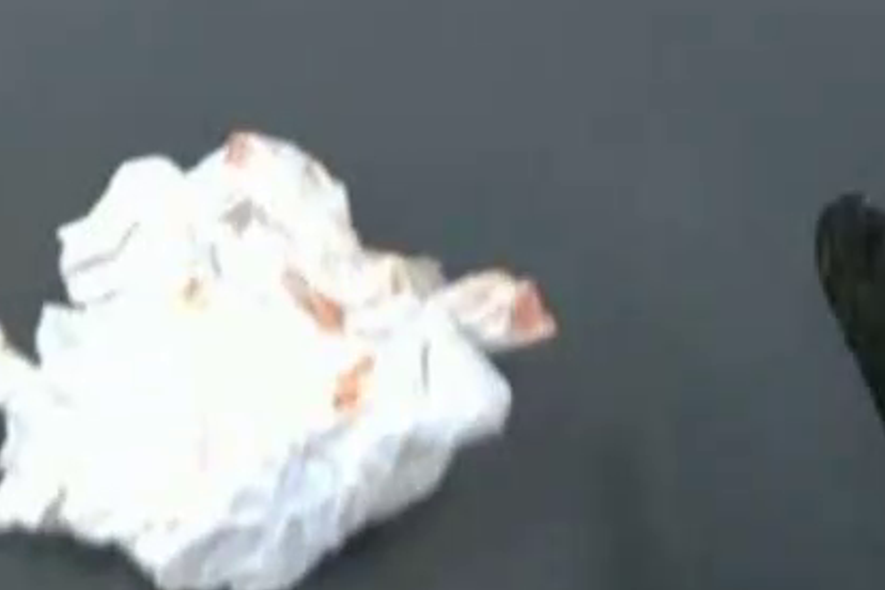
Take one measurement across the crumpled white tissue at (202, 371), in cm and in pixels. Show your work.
Real size: about 6.5 cm
Endpoints: (64, 291), (423, 499)
Size in pixels = sqrt((423 - 64)^2 + (499 - 291)^2) = 415 px
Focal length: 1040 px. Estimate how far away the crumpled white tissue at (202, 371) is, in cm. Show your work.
Depth = focal length * real size / size in pixels = 1040 * 6.5 / 415 = 16.3 cm
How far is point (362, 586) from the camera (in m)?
0.161
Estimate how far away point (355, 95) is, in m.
0.219
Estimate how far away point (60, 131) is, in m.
0.225
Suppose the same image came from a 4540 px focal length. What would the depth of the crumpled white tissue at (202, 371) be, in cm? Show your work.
Depth = focal length * real size / size in pixels = 4540 * 6.5 / 415 = 71.1 cm
